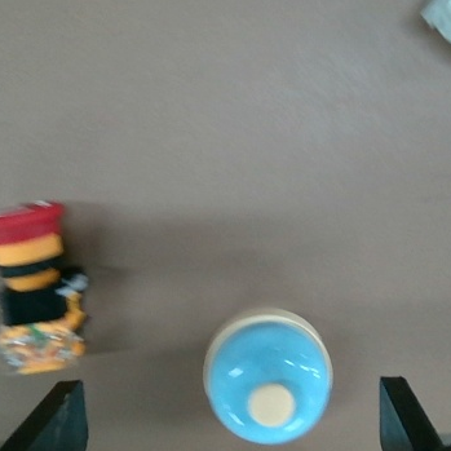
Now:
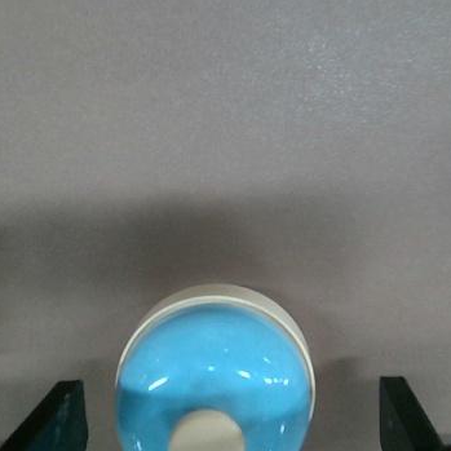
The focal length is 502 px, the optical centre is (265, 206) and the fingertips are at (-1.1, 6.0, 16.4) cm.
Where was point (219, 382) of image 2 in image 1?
[275, 367]
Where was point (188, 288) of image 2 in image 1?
[247, 310]
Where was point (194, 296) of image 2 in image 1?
[256, 315]
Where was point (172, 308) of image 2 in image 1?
[242, 323]
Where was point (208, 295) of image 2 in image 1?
[264, 315]
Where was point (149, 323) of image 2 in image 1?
[228, 331]
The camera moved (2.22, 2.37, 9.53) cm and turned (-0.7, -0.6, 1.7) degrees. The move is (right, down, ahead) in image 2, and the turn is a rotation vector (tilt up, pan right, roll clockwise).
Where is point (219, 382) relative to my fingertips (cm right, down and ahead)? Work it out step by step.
In image 1: (275, 367)
Lens distortion: small
With the camera's turn undone = (275, 367) rotated by (0.7, 0.6, -1.7) degrees = (285, 360)
Shift in x = 285 − 219 = 66 px
Pixels from centre = 285 − 265 = 20 px
Depth = (focal length × move right − pixels from centre × move ahead) / shift = (502 × 2.22 − 20 × 9.53) / 66 = (1114.44 − 190.6) / 66 = 923.84 / 66 = 14.0 cm
Right of the camera = (x − centre x) × depth / focal length = (219 − 265) × 14.0 / 502 = -1.3 cm
Down from the camera = (y − centre y) × depth / focal length = (382 − 206) × 14.0 / 502 = 4.9 cm
Offset = (right, down, depth) − fingertips = (-1.3, 4.9, 14.0) − (-1.1, 6.0, 16.4) = (-0.2, -1.1, -2.4) cm
Between the fingers? maybe
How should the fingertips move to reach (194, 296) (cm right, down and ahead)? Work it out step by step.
In image 1: (256, 315)
Lens distortion: small
With the camera's turn undone = (256, 315) rotated by (0.7, 0.6, -1.7) degrees = (264, 309)
Shift in x = 264 − 194 = 70 px
Pixels from centre = 264 − 265 = -1 px
Depth = (focal length × move right − pixels from centre × move ahead) / shift = (502 × 2.22 − (-1) × 9.53) / 70 = (1114.44 − (-9.53)) / 70 = 1123.97 / 70 = 16.1 cm
Right of the camera = (x − centre x) × depth / focal length = (194 − 265) × 16.1 / 502 = -2.3 cm
Down from the camera = (y − centre y) × depth / focal length = (296 − 206) × 16.1 / 502 = 2.9 cm
Offset = (right, down, depth) − fingertips = (-2.3, 2.9, 16.1) − (-1.1, 6.0, 16.4) = (-1.2, -3.1, -0.3) cm
Between the fingers? no
